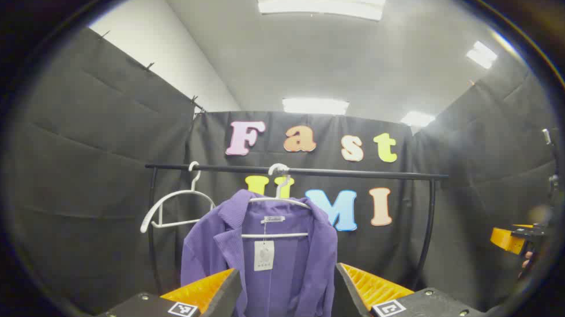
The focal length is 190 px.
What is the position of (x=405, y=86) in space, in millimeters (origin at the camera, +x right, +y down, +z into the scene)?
(2069, -1474, 2393)

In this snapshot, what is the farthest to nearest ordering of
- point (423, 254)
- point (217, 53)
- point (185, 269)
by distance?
point (217, 53)
point (423, 254)
point (185, 269)

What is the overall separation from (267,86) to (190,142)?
2138 mm

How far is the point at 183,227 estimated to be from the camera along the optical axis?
100.7 cm

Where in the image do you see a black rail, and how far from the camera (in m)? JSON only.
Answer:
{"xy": [294, 171], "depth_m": 0.449}

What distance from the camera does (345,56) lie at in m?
2.095

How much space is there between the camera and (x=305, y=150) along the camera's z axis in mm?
1381

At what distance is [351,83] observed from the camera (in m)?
2.705

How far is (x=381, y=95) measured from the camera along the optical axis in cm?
282.4

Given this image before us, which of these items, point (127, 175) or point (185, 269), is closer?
point (185, 269)

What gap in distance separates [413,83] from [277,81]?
7.664 ft

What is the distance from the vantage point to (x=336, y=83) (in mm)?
2756

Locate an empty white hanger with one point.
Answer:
(172, 205)

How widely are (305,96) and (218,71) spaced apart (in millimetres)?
1650

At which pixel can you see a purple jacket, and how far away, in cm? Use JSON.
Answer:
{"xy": [264, 277], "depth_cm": 37.0}

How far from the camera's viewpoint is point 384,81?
2.457 meters

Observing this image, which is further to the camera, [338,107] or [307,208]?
[338,107]

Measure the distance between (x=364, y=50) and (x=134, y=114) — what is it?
2.639 meters

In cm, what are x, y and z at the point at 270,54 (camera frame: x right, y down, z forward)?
(-17.5, -167.9, 222.1)

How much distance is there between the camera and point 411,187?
45.34 inches
